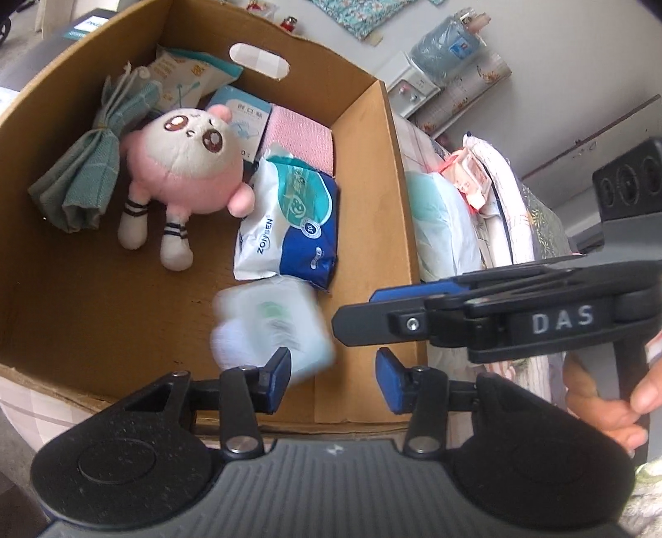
What's the as-the-crow-flies distance from the surface at x=253, y=174 to the surface at x=490, y=259? Approx. 0.518 m
What's the range from the camera to the surface at x=536, y=497? Approx. 0.039 m
How much distance lies between the surface at x=536, y=497 and the surface at x=146, y=270, point to point? Approx. 0.245 m
Of the surface at x=253, y=174 and the surface at x=146, y=270, which is a longer way from the camera? The surface at x=253, y=174
I'm trying to figure out if the surface at x=490, y=259 or the surface at x=182, y=186 is closer to the camera. Which? The surface at x=182, y=186
